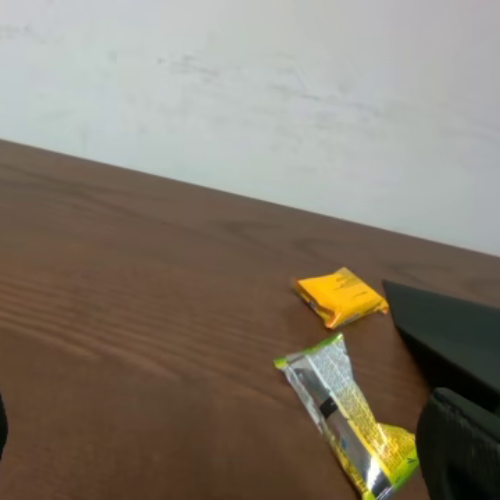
In the photo, the yellow packet at (336, 293) is found to the right of the gripper.
The fingertips would draw even with the yellow packet at (336, 293) after a forward move of 11.1 inches.
